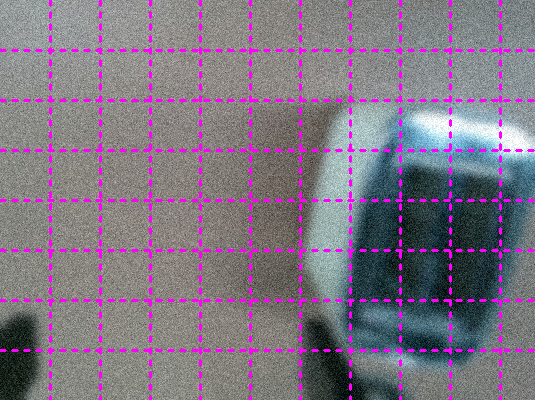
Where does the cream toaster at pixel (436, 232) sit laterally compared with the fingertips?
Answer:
Right 226 mm.
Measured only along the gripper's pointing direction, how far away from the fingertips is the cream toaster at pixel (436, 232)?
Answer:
About 243 mm.
